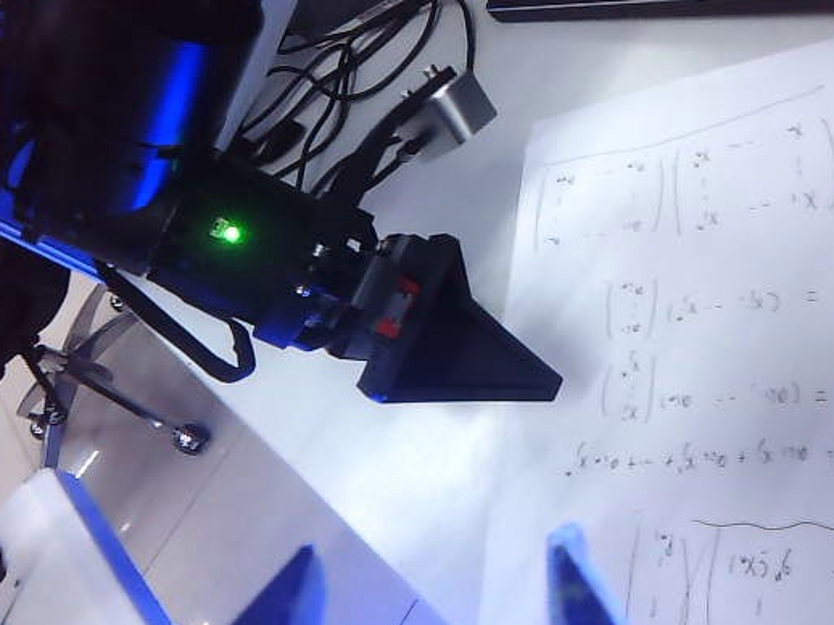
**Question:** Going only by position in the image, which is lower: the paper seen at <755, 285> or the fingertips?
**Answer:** In the image, the fingertips appear lower than the paper seen at <755, 285>.

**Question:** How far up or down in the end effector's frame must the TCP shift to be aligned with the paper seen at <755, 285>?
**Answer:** Shift 9.1 cm down.

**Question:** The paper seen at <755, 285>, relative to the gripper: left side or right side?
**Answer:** That's right.

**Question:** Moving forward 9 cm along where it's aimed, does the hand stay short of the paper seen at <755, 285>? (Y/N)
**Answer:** Y

